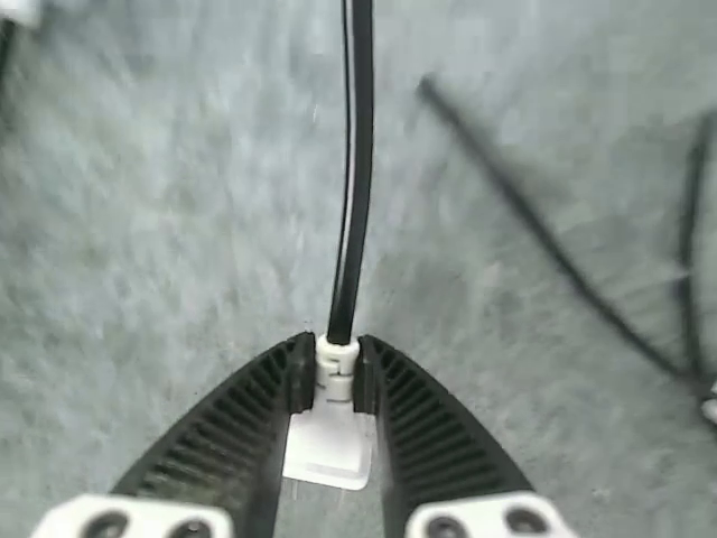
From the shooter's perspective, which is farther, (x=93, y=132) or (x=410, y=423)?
(x=93, y=132)

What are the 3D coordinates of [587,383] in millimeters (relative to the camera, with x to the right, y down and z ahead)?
(79, 40, 172)

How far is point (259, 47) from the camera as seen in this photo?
150 mm

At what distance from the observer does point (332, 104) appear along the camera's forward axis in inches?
5.96

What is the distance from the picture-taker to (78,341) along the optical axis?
162 mm

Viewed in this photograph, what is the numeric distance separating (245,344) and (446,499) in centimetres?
9.9

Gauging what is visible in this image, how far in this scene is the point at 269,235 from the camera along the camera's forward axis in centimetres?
15.9

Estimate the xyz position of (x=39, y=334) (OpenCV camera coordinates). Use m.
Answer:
(-0.099, 0.022, 0.161)

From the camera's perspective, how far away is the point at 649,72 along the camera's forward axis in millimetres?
154

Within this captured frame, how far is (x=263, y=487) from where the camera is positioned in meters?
0.086

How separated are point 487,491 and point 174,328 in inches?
4.50

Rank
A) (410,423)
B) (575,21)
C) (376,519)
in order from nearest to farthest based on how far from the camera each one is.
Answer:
(410,423) < (575,21) < (376,519)

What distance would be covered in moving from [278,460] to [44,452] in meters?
0.116

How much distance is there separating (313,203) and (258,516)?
3.77 inches

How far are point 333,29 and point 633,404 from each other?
15.6cm

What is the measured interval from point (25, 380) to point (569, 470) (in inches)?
7.23

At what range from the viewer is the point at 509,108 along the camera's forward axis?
15.4 centimetres

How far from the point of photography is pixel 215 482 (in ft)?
0.268

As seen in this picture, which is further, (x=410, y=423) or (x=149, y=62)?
(x=149, y=62)

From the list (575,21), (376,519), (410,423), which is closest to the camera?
(410,423)

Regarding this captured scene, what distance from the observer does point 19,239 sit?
0.516 feet

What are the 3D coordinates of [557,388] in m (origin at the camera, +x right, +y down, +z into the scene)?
(0.069, 0.042, 0.172)
